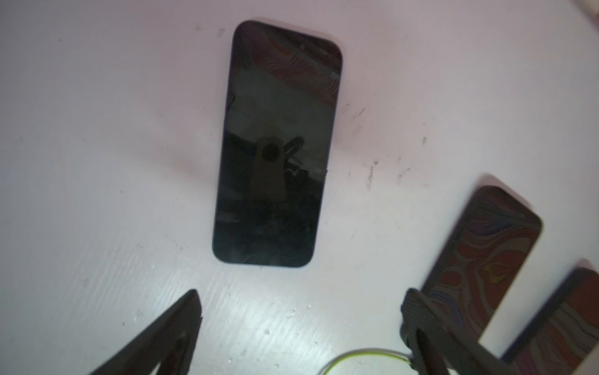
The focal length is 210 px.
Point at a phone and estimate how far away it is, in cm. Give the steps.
Pixel: (285, 64)
Edge pixels: (222, 139), (329, 151)
Apparent span = sqrt((329 - 222)^2 + (151 - 139)^2) = 108 px
Physical span ≈ 7.0 cm
Distance from the camera = focal length * physical span / apparent span = 210 * 7.0 / 108 = 13.6 cm
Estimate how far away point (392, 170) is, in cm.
16.3
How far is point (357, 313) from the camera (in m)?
0.17
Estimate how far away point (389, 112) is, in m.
0.16
